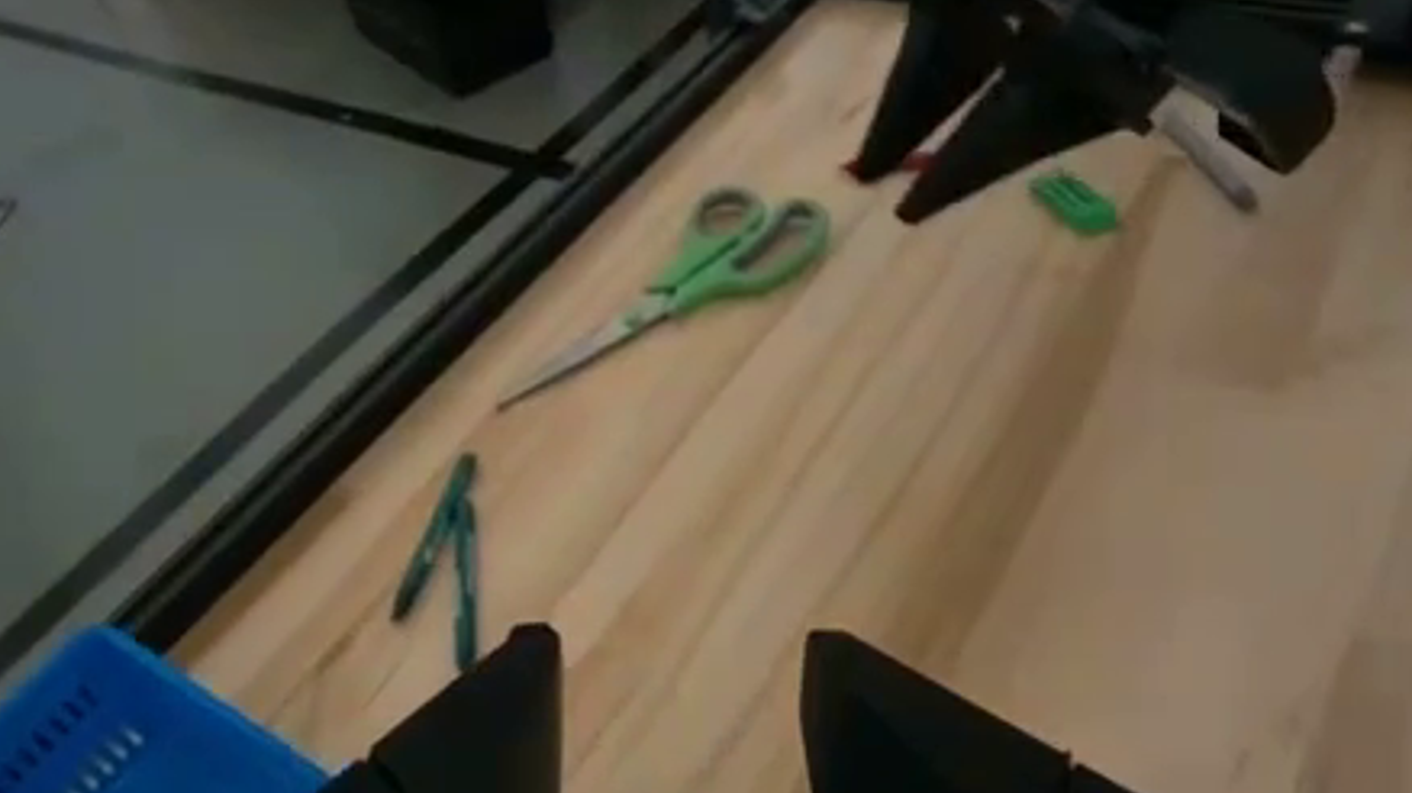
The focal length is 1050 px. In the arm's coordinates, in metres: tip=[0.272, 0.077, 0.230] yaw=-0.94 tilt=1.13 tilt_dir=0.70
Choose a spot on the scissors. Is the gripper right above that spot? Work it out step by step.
Scissors: at (678, 269)
Going straight down, the gripper lands: below the image
Error right in the image ≈ -0.003 m
Error up in the image ≈ 0.387 m
Image right, in the arm's axes = (cos(yaw), sin(yaw)) = (cos(-0.94), sin(-0.94)) = (0.590, -0.808)
Image up, in the arm's axes = (-sin(yaw), cos(yaw)) = (0.808, 0.590)
Move = error right × image right + error up × image up = -0.003 × (0.590, -0.808) + 0.387 × (0.808, 0.590) = (0.311, 0.231) m
New position = tip + move = (0.272, 0.077) + (0.311, 0.231) = (0.583, 0.308) m
Length of the move = √(0.311² + 0.231²) = 0.387 m
Lined up (within 0.02 m)? 0.387 ≥ 0.02, so no
